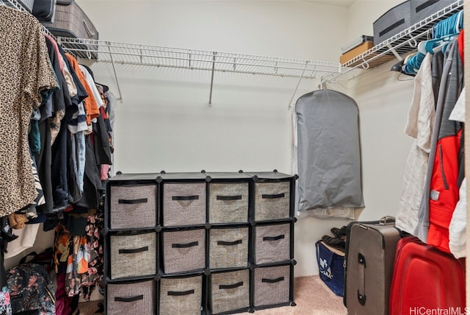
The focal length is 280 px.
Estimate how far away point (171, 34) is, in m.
2.035
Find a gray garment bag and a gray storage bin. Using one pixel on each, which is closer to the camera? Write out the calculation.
Gray garment bag: at (327, 152), depth ~ 212.4 cm
Gray storage bin: at (133, 206), depth ~ 166.9 cm
Depths: 166.9 < 212.4
Closer: gray storage bin
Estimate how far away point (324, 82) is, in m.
2.253
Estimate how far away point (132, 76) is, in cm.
198.5
